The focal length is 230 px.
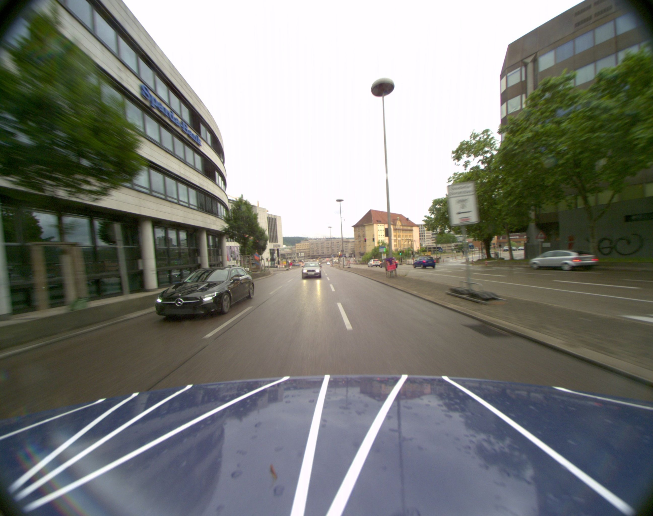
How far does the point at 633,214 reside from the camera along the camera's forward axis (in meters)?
20.0

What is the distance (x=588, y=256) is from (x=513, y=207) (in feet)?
31.4

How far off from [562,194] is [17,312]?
38835 mm

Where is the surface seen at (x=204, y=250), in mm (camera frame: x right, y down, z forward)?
(-12235, -957, 22688)

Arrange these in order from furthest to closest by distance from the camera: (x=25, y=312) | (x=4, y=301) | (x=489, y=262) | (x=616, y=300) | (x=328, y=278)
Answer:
1. (x=489, y=262)
2. (x=328, y=278)
3. (x=25, y=312)
4. (x=4, y=301)
5. (x=616, y=300)

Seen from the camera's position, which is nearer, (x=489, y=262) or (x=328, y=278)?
(x=328, y=278)

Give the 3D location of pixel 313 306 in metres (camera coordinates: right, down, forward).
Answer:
(-0.53, 1.62, 8.10)

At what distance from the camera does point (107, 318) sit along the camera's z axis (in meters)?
6.30

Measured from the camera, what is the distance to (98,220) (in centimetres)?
1274

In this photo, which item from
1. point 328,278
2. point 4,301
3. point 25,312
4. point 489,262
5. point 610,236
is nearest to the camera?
point 4,301

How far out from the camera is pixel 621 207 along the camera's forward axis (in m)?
20.8

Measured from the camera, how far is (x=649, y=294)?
7801 millimetres

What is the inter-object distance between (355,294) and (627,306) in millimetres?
8057

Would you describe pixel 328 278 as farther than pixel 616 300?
Yes

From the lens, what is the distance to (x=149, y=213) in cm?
1476

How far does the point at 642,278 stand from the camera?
38.9ft

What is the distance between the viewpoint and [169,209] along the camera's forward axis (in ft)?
55.2

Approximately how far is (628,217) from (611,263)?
38.2 ft

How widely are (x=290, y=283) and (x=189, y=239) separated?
39.9ft

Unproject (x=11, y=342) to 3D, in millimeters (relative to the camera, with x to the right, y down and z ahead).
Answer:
(-6020, 1553, 4364)

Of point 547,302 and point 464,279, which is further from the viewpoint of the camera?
point 464,279

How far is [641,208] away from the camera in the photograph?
64.0ft

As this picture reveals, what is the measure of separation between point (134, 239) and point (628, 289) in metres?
25.3
